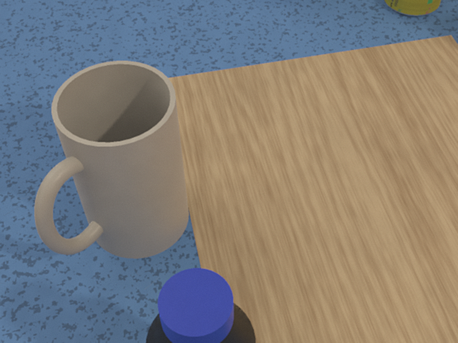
1. need distance the mug at (118, 174) to pixel (78, 3)
Measure in m.
0.315 metres
2. need distance pixel (78, 78) to pixel (67, 148)
Measure in m.
0.047 metres
3. need distance pixel (226, 92) to pixel (117, 196)
Measure in m.
0.184 metres
4. need distance pixel (85, 10) to pixel (160, 91)
Measure in m.
0.263 metres
5. Determine whether pixel (78, 78) is positioned farther from the camera than pixel (226, 92). Yes or no?
no
